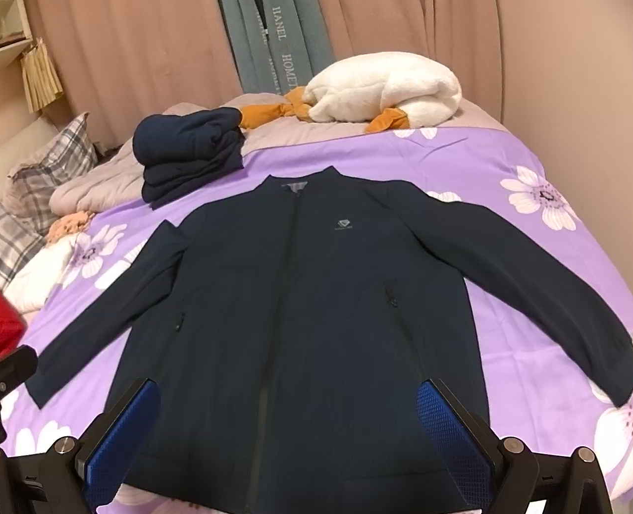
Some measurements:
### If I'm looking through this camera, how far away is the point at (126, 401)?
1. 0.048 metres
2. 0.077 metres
2

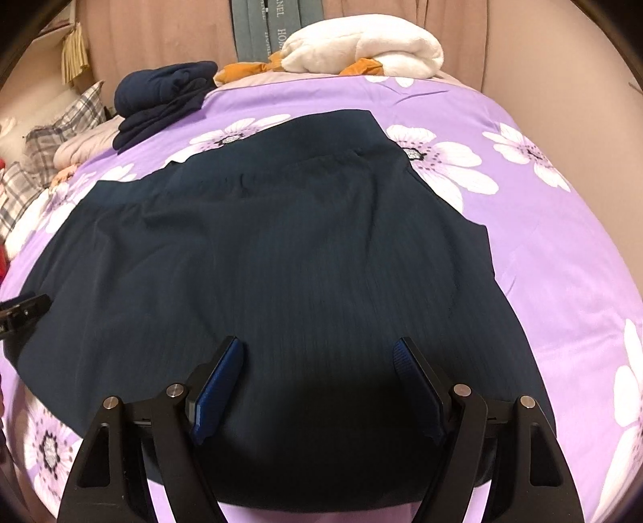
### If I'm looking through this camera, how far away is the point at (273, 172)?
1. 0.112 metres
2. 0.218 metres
2

